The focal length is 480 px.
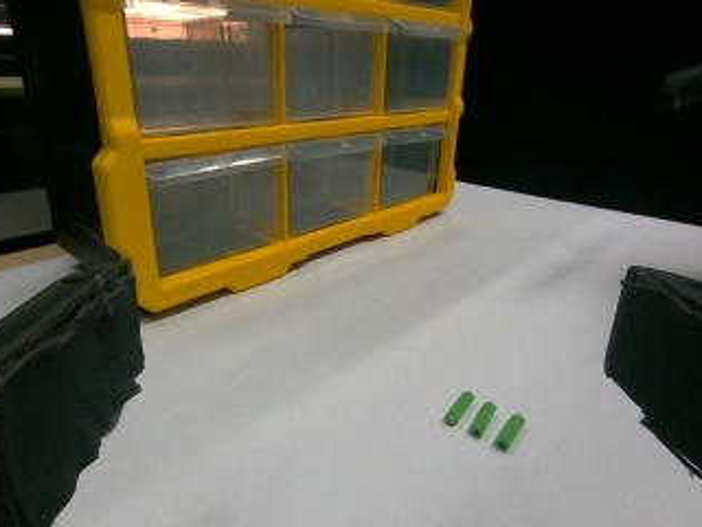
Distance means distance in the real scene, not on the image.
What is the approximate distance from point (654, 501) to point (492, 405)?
0.250 ft

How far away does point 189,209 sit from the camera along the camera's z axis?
0.327 metres

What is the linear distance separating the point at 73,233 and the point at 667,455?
0.394 metres

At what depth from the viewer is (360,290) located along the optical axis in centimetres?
37.7

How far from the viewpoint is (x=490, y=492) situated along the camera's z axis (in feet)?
0.664

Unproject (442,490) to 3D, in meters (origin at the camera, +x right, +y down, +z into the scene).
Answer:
(0.038, 0.095, 0.201)

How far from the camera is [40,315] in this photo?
0.072 metres

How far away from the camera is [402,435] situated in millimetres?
230

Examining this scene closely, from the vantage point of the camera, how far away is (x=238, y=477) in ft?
0.657

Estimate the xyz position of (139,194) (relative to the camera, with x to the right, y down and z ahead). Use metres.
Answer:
(-0.128, -0.042, 0.282)

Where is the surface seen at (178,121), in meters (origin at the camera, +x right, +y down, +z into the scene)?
(-0.112, -0.092, 0.304)

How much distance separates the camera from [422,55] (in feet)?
1.550

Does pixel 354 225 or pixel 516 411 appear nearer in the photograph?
pixel 516 411

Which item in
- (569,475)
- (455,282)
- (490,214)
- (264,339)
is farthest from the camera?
(490,214)

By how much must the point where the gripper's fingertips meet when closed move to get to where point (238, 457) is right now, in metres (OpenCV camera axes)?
(-0.055, 0.079, 0.097)

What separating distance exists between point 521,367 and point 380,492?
0.428ft

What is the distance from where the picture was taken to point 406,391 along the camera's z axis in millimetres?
261

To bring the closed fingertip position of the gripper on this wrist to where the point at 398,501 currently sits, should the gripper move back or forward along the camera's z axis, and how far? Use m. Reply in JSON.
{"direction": "forward", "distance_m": 0.081}

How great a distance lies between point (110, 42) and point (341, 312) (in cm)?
21.7

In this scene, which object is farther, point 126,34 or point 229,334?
point 229,334

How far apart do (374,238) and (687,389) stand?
418 millimetres

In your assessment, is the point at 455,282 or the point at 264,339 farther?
the point at 455,282

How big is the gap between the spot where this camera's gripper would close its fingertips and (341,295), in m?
0.255

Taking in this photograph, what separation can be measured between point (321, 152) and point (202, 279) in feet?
0.469

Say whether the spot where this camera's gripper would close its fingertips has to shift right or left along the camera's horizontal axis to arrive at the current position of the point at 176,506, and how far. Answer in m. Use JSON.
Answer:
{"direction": "left", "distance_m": 0.074}

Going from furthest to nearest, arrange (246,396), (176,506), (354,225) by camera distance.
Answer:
1. (354,225)
2. (246,396)
3. (176,506)

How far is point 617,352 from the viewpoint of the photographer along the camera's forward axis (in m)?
0.090
